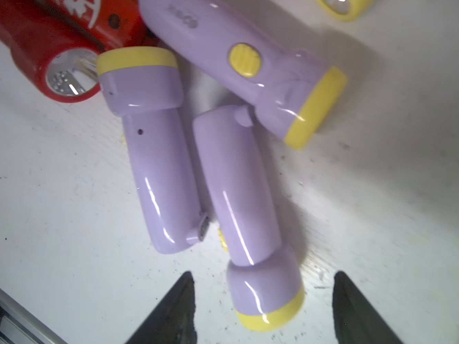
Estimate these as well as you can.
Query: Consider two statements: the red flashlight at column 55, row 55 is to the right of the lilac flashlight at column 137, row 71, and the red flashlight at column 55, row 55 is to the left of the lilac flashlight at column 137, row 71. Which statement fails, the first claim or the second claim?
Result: The first claim.
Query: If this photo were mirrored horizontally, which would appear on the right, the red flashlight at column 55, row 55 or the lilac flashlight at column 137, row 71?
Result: The red flashlight.
